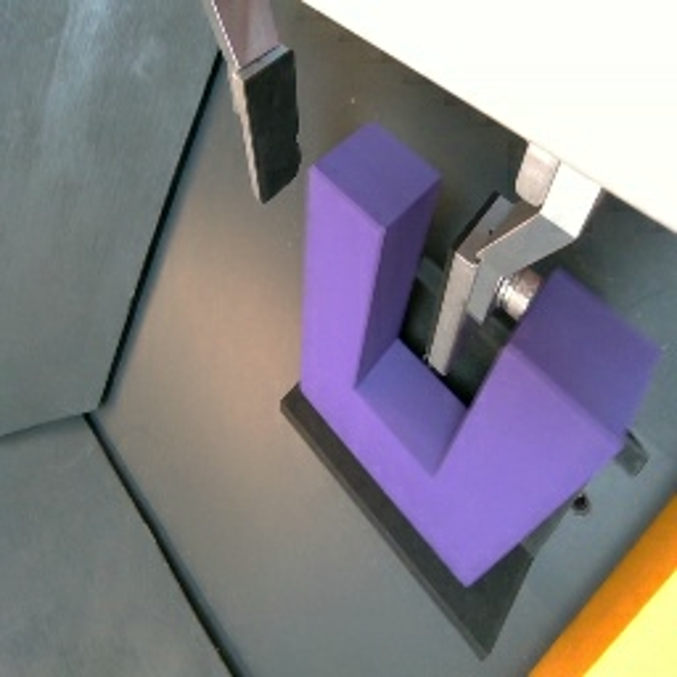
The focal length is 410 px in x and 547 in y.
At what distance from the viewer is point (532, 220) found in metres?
0.093

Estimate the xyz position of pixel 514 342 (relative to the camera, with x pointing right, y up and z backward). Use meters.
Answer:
(0.046, -0.001, -0.103)

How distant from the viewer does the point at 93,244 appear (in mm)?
280

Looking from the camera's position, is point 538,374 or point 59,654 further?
point 59,654

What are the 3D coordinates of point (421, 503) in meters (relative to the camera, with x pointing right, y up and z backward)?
(0.037, -0.050, -0.167)

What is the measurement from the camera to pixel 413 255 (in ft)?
0.484

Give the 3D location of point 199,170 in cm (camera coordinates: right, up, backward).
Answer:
(-8.8, 8.4, -27.4)

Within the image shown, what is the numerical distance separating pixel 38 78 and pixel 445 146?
0.785 feet

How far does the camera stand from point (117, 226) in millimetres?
278

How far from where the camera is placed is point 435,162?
20.3 centimetres

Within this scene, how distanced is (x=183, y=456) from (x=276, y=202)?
0.485 ft

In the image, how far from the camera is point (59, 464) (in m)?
0.315

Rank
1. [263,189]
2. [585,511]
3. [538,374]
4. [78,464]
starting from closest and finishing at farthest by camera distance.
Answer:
[538,374], [263,189], [585,511], [78,464]

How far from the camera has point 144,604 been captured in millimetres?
278

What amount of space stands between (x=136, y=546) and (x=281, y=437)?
13.6 cm

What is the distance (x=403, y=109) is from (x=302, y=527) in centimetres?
18.3

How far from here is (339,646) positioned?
0.234 m

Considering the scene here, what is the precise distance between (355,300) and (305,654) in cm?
18.6

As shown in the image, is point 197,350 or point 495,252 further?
point 197,350

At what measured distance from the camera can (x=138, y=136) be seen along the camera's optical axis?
0.861 ft

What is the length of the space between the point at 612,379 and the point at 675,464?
0.095m

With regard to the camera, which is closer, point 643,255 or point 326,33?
point 643,255

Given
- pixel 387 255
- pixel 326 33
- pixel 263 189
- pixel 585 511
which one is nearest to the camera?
pixel 387 255
